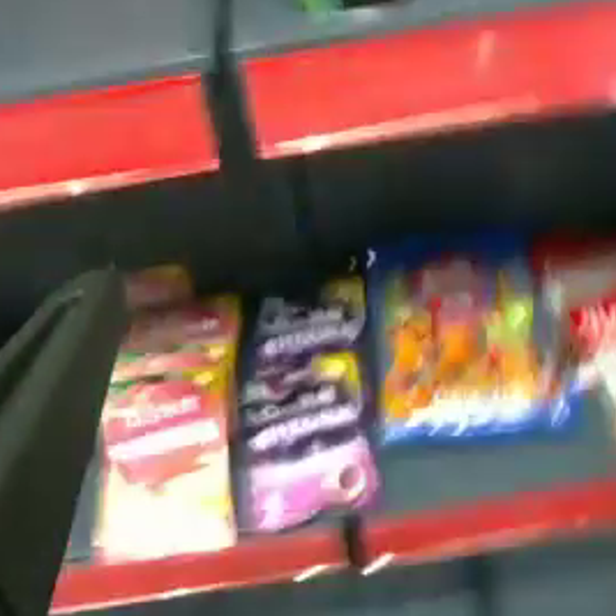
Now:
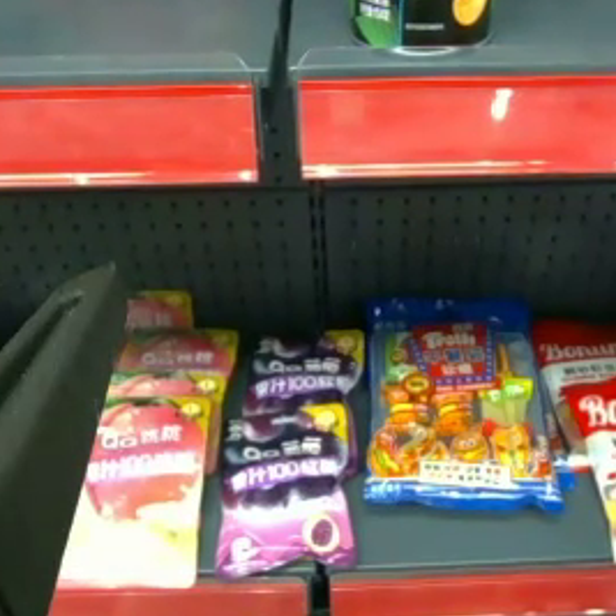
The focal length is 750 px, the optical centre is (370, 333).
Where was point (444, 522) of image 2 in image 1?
[464, 450]
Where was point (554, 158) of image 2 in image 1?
[516, 100]
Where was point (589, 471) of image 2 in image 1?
[598, 380]
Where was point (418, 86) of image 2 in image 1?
[363, 51]
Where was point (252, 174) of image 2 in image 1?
[214, 160]
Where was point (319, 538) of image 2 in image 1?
[347, 483]
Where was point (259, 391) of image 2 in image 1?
[268, 350]
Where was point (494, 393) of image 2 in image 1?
[497, 319]
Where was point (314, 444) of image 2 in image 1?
[328, 394]
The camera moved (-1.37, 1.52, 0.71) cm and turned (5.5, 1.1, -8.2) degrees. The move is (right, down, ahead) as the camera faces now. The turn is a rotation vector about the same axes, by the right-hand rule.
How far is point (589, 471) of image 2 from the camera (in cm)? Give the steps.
In image 1: (598, 380)
Lens distortion: small
Corrected for the turn = (598, 380) rotated by (-5.5, -1.1, 8.2) degrees = (571, 484)
Shift in x = 571 - 589 = -18 px
Pixels from centre = 571 - 370 = 201 px
Depth = (focal length * move right - pixels from centre * move ahead) / shift = (750 * (-1.37) - 201 * 0.71) / (-18) = (-1027.5 - 142.71) / (-18) = -1170.21 / (-18) = 65.0 cm
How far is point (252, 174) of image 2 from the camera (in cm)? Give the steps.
In image 1: (214, 160)
Lens distortion: small
Corrected for the turn = (214, 160) rotated by (-5.5, -1.1, 8.2) degrees = (223, 213)
Shift in y = 213 - 174 = 39 px
Pixels from centre = 213 - 333 = -120 px
Depth = (focal length * move down - pixels from centre * move ahead) / shift = (750 * 1.52 - (-120) * 0.71) / 39 = (1140 - (-85.2)) / 39 = 1225.2 / 39 = 31.4 cm
